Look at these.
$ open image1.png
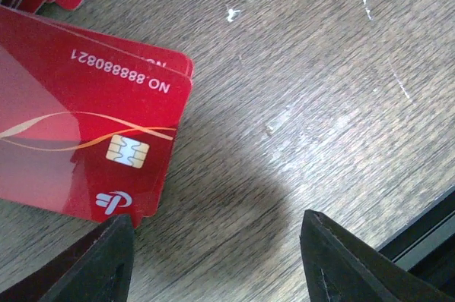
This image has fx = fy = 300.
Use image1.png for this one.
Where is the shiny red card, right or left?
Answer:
Left.
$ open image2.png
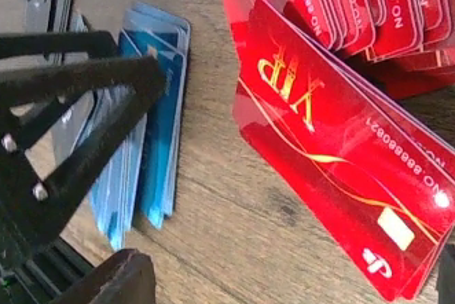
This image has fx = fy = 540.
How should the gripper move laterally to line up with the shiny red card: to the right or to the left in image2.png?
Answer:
Right.
